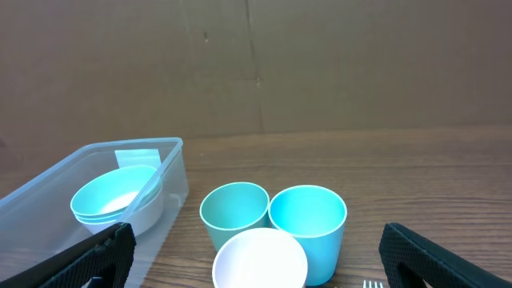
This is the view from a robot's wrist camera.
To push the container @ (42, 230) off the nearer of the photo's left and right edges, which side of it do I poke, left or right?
right
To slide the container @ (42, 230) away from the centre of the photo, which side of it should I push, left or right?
right
